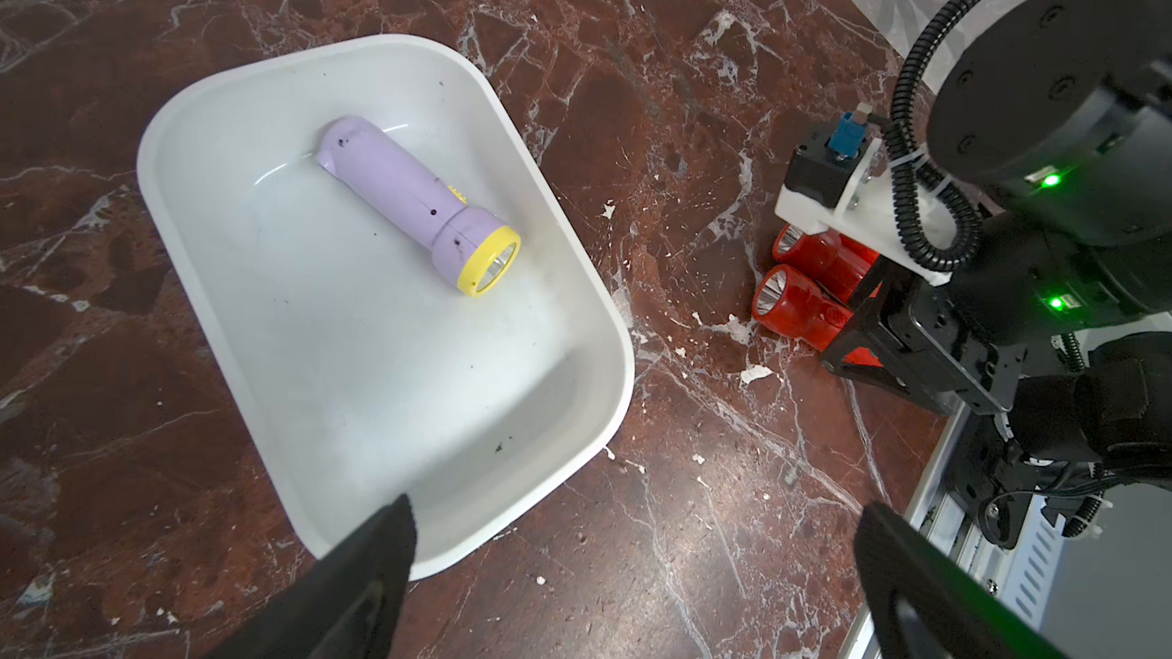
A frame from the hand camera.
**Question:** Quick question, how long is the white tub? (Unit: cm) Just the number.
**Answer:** 24.6

